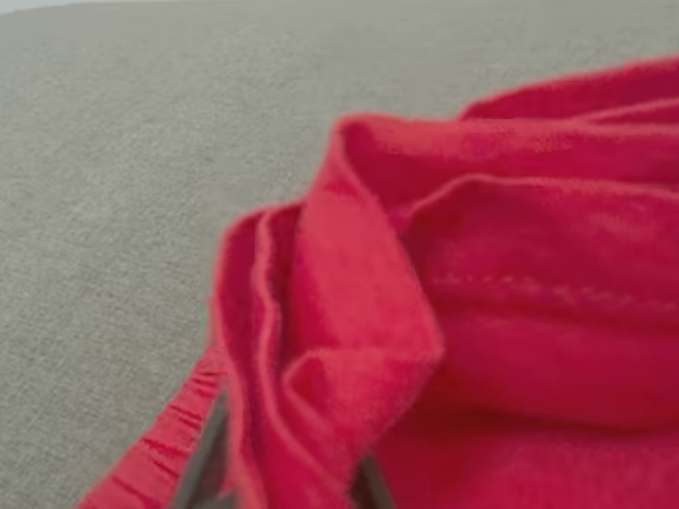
Compare the depth of point (185, 65) and point (33, 32); which is closer to the camera?

point (185, 65)

Depth of point (108, 308) minus depth of point (70, 480), in inches?

1.9 inches

Need depth of point (132, 169) from the camera. In inches, please.

12.6 inches

Can you tell how far point (48, 156) is from the camera, in inches?

13.9 inches

What depth would a depth sensor at the camera report for point (4, 447), in inches?

8.8 inches

Please give distance of point (108, 308) from point (185, 65). In inches, please.

6.7 inches

